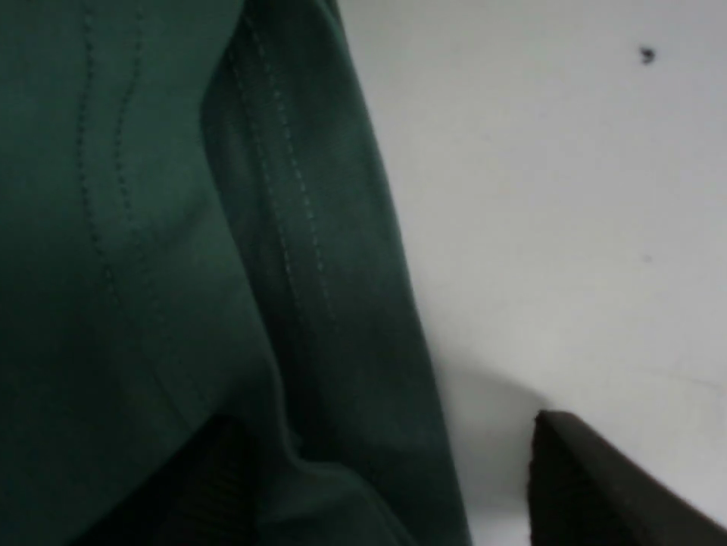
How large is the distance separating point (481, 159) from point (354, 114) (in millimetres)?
22

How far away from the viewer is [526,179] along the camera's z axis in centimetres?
11.0

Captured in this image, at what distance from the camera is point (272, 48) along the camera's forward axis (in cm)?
11.6

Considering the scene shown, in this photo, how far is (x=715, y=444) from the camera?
110 millimetres

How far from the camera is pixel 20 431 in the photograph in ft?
0.417

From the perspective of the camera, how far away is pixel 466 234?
0.113 m

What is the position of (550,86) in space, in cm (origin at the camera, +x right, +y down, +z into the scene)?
(2.9, -2.9, 10.7)

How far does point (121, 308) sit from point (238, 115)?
40 millimetres

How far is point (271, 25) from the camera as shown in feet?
0.375

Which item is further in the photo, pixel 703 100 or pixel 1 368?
pixel 1 368

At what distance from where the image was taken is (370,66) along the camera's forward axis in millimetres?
112

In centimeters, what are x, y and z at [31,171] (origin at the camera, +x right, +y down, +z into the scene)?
(-5.8, -1.8, 12.2)

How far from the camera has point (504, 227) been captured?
11.2 cm

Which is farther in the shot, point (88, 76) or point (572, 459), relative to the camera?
point (88, 76)

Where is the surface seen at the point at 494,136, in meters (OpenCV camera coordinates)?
(0.021, -0.022, 0.110)

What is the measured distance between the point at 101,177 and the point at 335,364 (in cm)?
5.2

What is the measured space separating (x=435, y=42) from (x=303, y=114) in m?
0.025

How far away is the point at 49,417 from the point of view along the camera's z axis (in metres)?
0.126

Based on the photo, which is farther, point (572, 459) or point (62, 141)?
point (62, 141)
